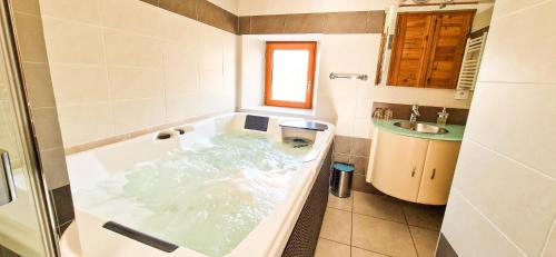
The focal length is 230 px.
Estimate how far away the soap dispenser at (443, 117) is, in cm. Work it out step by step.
Endpoints: (444, 106), (441, 126)
Physical size ≈ 16.3 cm
Size in the image = √((444 − 441)² + (126 − 106)²) = 20 px
Depth = focal length × physical size / size in the image = 230 × 16.3 / 20 = 187.4 cm
